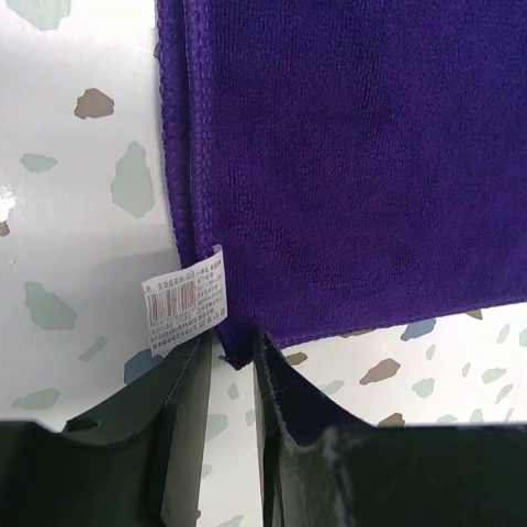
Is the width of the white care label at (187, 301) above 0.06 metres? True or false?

false

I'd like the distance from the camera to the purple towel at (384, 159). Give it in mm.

145 millimetres

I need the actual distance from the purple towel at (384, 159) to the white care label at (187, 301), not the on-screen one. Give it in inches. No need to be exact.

3 inches

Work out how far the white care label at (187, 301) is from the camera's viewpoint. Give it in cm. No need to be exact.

13 centimetres

